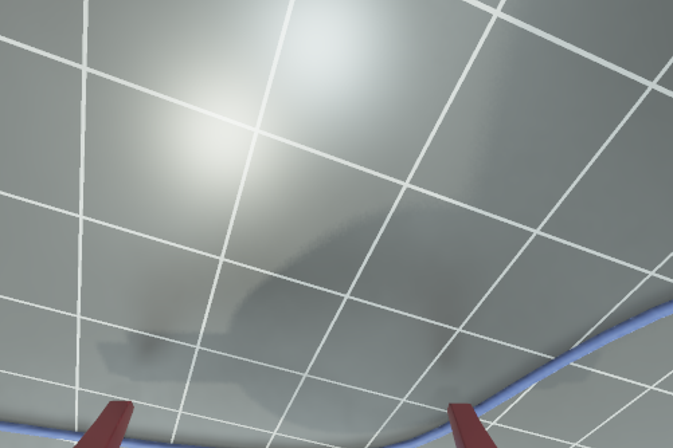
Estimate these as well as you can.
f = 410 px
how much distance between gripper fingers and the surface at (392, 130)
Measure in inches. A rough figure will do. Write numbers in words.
four inches
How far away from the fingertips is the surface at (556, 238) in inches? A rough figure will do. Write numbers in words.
four inches
